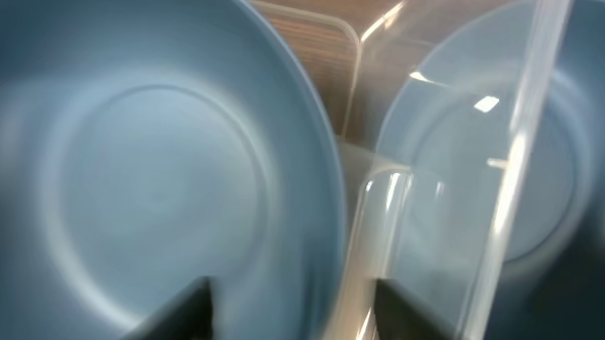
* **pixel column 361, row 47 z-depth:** 206mm
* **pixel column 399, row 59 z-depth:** 210mm
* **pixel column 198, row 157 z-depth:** 200mm
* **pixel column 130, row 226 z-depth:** 198mm
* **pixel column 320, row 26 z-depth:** 198mm
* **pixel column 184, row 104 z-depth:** 196mm
